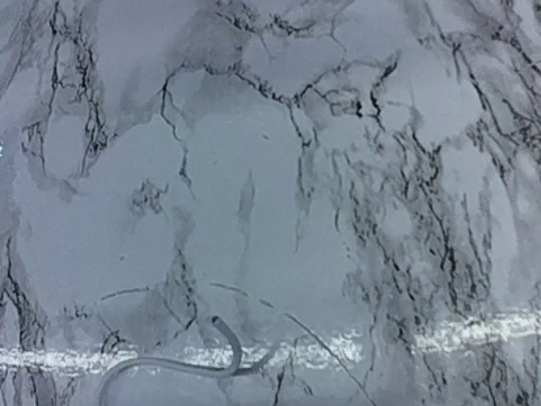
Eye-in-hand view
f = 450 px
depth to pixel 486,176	14.7 centimeters
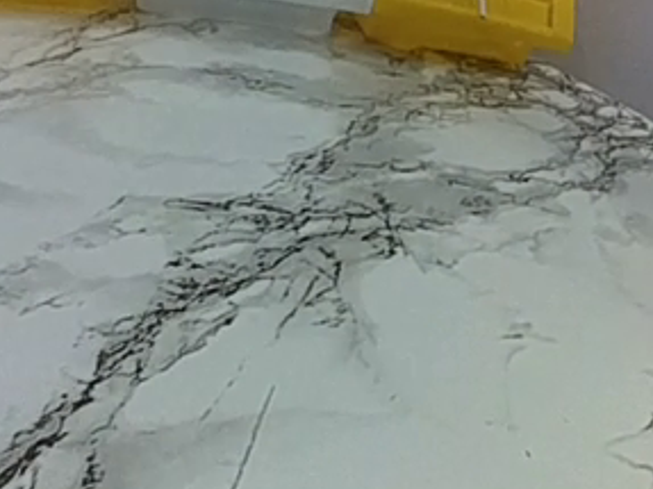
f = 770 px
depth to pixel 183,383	18.2 centimeters
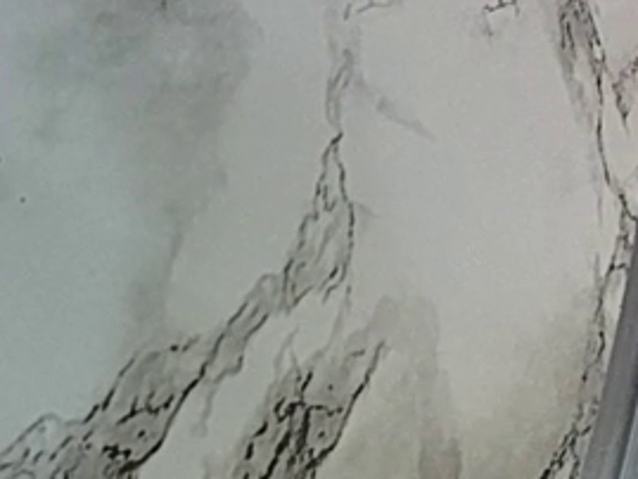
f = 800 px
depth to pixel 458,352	15.5 centimeters
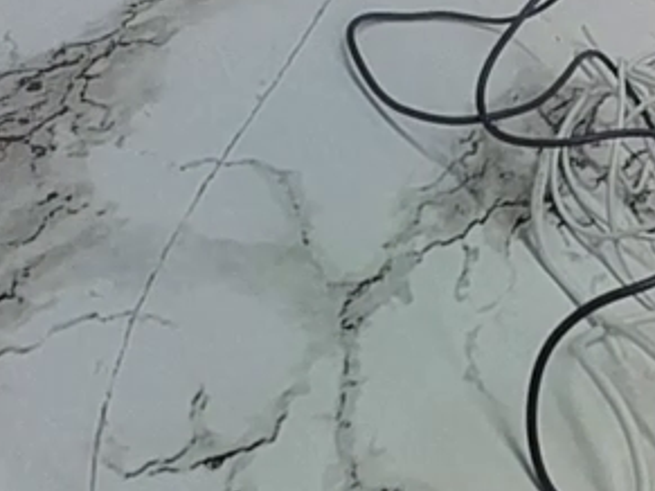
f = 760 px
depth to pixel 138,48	15.8 centimeters
